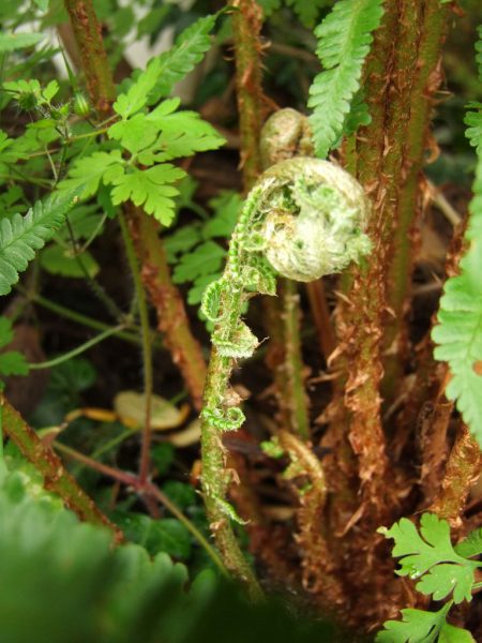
Is the light green curled tip at <312, 218> more than 70 millimetres wide, edge to edge?
Answer:
No
What depth would a depth sensor at the camera report for the fern fiddlehead at <259, 250> in millimeters? Roughly is fine. Answer in a sentence.
Answer:
It's roughly 357 millimetres from the lens.
For my lab report, what is the width of the fern fiddlehead at <259, 250> in millimeters? Roughly is fine. Tell me briefly.
Answer:
40 millimetres or so.
How wide do my fingers need to spread to hold the thin plant stem at <146, 347> in millimeters? Roughly is fine. Answer in a sentence.
Answer:
I'd say 3 millimetres.
Which is closer to where the photo was taken from, the light green curled tip at <312, 218> or the brown scaly fern stem at <167, 303>? Answer in a sentence.
Answer:
It looks like the light green curled tip is nearer.
